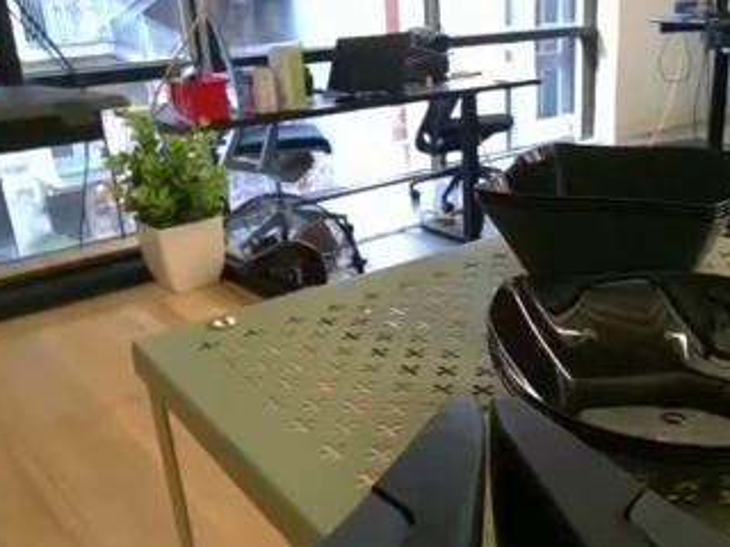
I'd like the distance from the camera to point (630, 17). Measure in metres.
4.160 metres
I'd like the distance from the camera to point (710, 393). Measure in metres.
0.173 metres
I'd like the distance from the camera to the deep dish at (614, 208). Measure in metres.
0.235 metres
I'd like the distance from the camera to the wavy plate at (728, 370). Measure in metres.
0.175 metres
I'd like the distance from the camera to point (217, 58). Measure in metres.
3.464 metres
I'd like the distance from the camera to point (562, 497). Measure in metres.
0.071 metres
